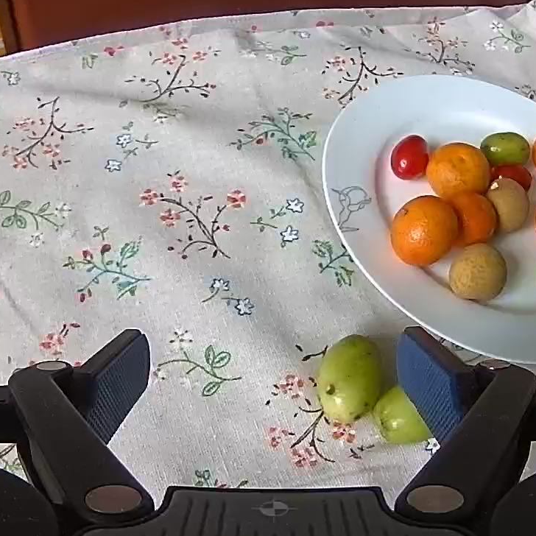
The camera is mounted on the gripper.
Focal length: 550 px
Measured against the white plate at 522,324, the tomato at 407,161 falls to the left in the image.
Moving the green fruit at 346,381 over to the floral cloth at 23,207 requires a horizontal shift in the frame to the left.
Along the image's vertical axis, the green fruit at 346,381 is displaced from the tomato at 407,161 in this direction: down.
